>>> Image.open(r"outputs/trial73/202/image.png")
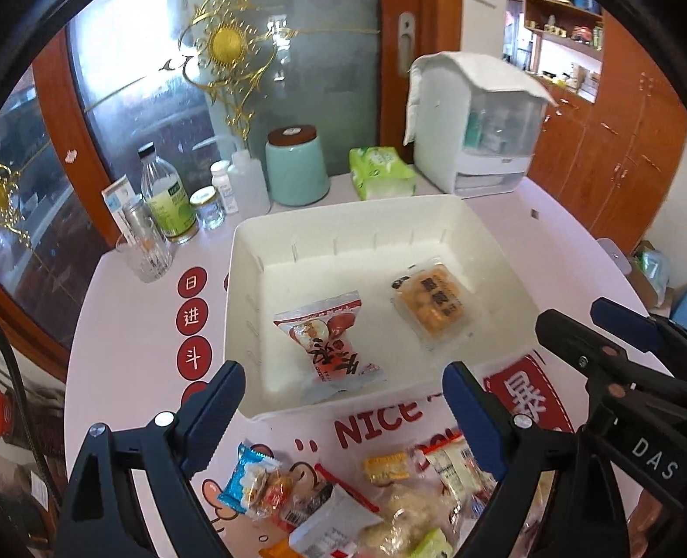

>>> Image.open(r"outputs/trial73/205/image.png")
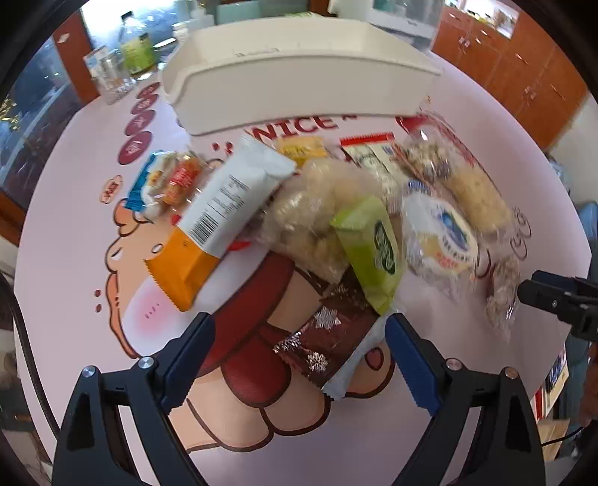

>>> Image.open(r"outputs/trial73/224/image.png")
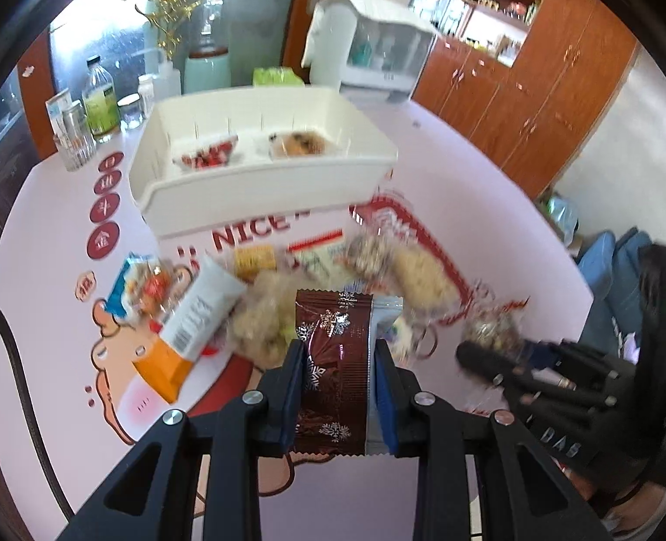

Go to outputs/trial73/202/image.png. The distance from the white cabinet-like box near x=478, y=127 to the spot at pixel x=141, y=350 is sixty-six centimetres.
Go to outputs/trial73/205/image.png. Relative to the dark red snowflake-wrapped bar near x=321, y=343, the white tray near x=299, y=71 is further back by four centimetres.
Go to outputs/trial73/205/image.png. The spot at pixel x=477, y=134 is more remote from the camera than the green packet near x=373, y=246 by twelve centimetres.
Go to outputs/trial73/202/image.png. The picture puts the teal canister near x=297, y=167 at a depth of forty-two centimetres.
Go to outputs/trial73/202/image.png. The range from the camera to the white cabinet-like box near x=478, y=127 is thirty-eight centimetres.
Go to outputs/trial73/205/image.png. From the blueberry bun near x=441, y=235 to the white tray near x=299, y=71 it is eighteen centimetres.
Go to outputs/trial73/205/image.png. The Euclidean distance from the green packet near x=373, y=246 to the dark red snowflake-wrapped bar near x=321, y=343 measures six centimetres.
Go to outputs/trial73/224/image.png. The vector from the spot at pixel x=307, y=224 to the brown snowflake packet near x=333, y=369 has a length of twenty-four centimetres.
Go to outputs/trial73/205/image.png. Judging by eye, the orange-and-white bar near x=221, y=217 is fourteen centimetres from the camera.
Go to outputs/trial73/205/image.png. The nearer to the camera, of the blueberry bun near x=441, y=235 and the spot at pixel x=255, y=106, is the blueberry bun near x=441, y=235.
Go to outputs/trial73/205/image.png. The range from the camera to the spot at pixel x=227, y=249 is sixteen centimetres.
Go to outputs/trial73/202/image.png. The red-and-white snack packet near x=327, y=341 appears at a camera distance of twenty-five centimetres.
